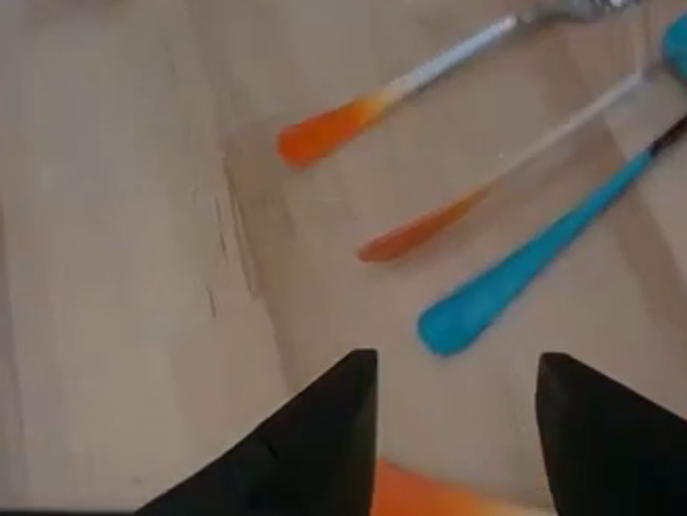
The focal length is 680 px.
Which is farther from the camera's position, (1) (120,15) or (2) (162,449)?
(1) (120,15)

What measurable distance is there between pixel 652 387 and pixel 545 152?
8.8 centimetres

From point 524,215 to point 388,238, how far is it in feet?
0.157

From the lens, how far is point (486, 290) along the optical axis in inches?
8.97

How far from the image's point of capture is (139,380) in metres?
0.269

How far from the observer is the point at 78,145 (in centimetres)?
31.4

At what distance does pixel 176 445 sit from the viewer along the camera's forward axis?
0.254 metres

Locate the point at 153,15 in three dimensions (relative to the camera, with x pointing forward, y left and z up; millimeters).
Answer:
(321, 86, 111)

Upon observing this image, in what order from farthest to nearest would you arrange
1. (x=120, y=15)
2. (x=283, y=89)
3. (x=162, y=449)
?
(x=120, y=15) → (x=283, y=89) → (x=162, y=449)

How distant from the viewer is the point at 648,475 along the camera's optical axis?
0.217 ft

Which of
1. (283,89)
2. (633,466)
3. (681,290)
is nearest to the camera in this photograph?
(633,466)

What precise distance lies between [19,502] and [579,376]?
252 mm

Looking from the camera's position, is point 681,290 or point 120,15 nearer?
point 681,290

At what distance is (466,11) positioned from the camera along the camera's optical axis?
0.262m

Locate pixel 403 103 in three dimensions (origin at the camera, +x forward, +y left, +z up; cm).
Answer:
(26.1, -2.3, 5.9)

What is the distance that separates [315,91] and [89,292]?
12.4cm

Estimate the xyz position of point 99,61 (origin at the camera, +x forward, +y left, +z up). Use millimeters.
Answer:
(325, 111, 90)

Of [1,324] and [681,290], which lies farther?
[1,324]

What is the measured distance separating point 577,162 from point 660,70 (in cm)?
4.4

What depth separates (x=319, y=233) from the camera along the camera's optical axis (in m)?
0.258

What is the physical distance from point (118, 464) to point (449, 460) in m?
0.127

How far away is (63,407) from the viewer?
10.91 inches

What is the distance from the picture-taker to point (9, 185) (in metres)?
0.323
